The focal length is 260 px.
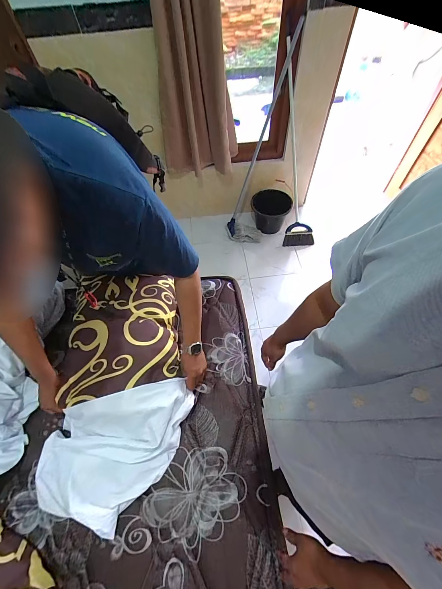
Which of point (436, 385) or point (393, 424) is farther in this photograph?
point (393, 424)

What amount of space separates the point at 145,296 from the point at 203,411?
42.8 centimetres

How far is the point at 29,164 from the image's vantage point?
0.379m

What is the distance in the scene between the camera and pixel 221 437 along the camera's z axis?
0.789 meters

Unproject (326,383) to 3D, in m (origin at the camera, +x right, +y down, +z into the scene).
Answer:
(0.143, 0.120, 0.346)

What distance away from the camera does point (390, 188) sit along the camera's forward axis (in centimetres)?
176.0

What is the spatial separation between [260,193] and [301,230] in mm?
371

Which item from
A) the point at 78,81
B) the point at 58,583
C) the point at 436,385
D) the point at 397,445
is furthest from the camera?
the point at 58,583

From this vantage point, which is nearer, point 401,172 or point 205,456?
point 205,456

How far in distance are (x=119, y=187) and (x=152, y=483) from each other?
76.6 cm

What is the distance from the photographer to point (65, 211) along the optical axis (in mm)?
510

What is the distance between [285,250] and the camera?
72.29 inches

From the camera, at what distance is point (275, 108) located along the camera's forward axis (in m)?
1.340

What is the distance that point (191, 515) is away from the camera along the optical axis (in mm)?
697

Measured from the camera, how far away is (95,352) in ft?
2.538

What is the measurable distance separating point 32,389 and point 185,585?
72.1cm

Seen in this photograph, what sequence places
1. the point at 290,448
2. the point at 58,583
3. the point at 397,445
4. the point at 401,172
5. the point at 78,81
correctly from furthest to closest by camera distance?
the point at 401,172
the point at 58,583
the point at 78,81
the point at 290,448
the point at 397,445

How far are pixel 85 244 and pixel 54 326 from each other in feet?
1.800

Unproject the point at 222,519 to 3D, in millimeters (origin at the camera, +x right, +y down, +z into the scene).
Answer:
(4, 604, 687)

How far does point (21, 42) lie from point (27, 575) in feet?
5.991

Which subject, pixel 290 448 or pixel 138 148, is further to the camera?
pixel 138 148

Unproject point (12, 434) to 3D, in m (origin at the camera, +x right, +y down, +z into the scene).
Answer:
(-0.625, 0.419, 0.765)

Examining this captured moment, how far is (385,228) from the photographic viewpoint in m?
0.284
